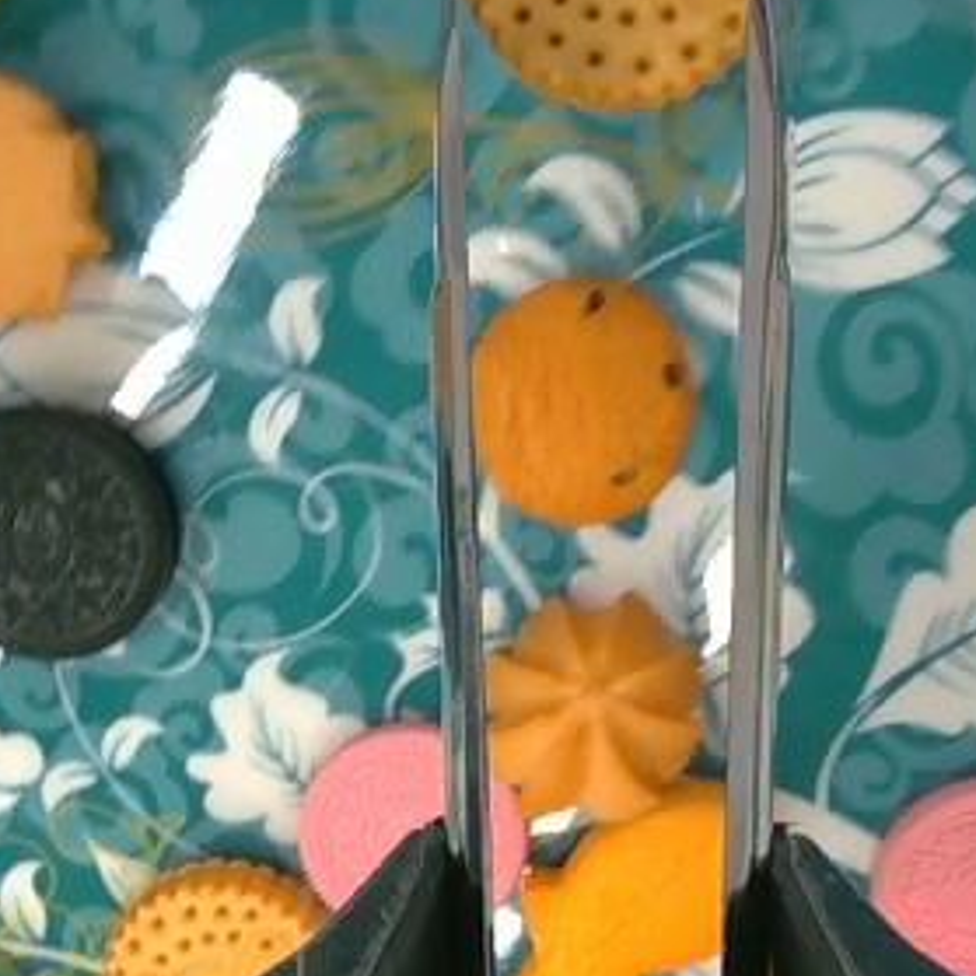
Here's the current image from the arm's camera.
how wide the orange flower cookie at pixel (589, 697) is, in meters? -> about 0.037 m
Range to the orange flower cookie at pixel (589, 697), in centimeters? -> about 24.3 cm
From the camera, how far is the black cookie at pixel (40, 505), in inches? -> about 9.3 in
